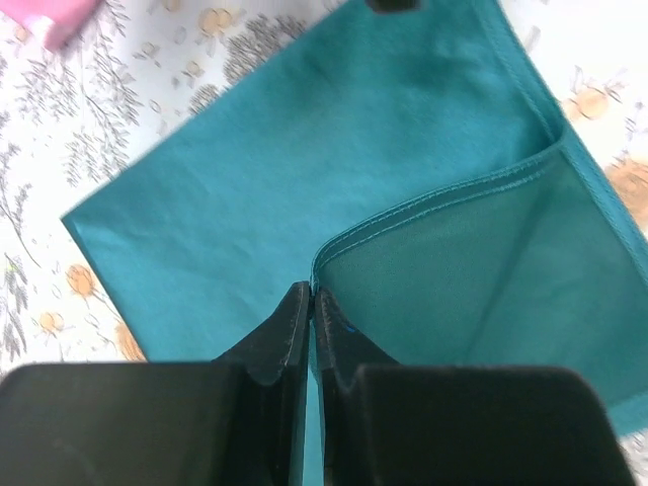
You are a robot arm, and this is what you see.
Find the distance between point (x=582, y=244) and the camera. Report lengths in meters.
~0.174 m.
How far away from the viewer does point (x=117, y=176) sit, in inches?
~8.5 in.
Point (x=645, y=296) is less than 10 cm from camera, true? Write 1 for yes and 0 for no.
0
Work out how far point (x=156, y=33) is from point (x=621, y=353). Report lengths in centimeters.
~27.6 cm.
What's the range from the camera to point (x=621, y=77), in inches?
~6.6 in.
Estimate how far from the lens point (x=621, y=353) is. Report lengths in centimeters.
~17.6 cm.
